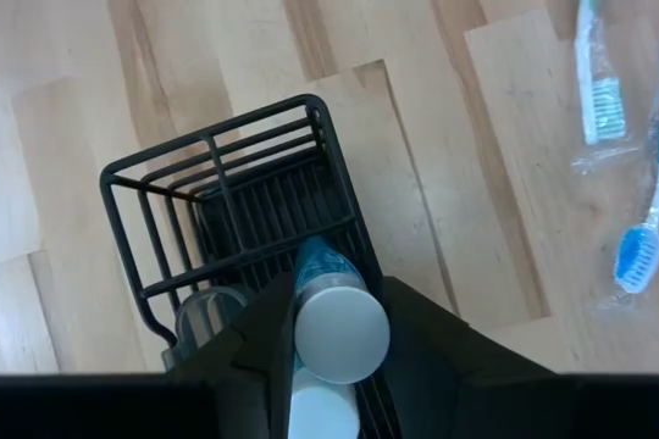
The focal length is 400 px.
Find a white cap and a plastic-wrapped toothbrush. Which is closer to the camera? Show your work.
White cap: pixel (341, 329), depth ≈ 8.5 cm
Plastic-wrapped toothbrush: pixel (604, 121), depth ≈ 20.7 cm
Comparison: 8.5 < 20.7
Answer: white cap
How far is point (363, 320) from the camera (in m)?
0.085
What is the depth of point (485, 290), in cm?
21.2
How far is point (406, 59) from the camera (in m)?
0.224
